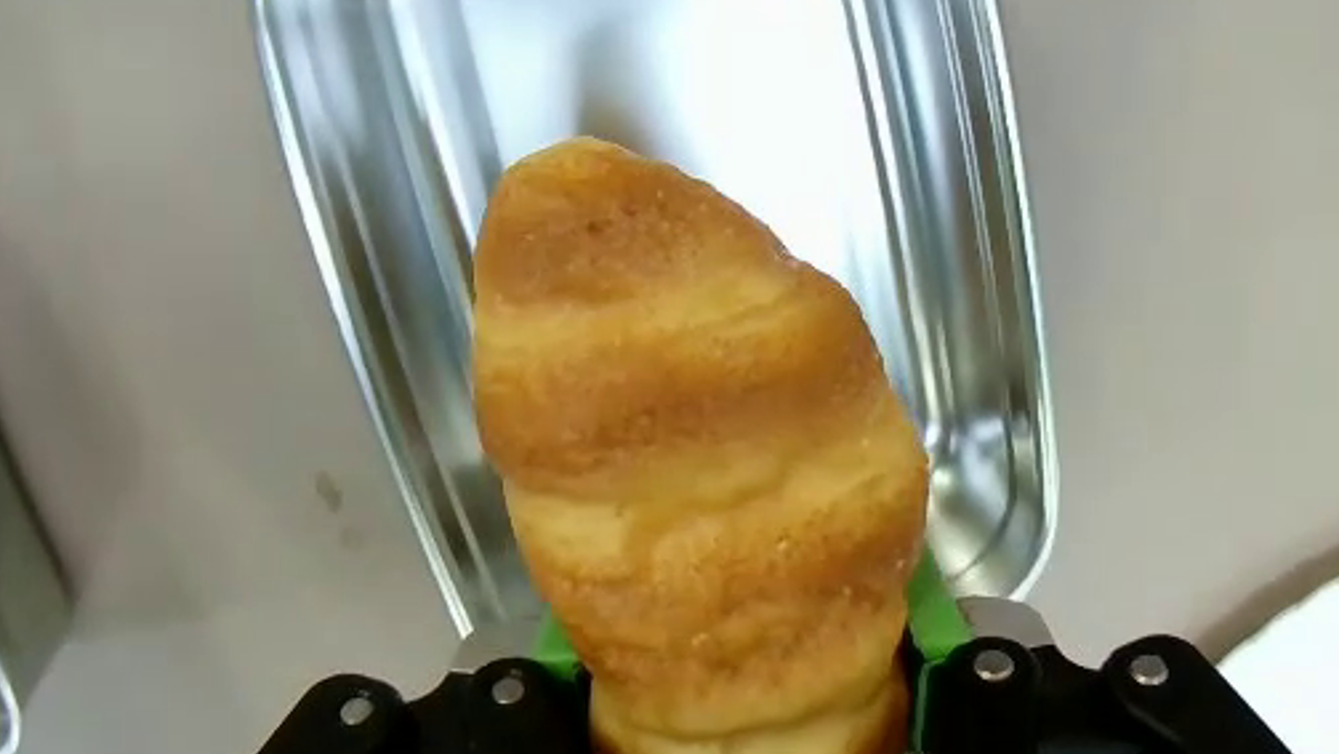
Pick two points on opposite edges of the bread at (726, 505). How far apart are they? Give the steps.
Actual size ≈ 4.8 cm
Endpoints: (530, 572), (918, 440)
Size in the image = √((918 − 530)² + (572 − 440)²) = 410 px
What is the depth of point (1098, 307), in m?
0.237
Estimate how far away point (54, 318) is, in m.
0.218
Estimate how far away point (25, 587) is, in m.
0.215
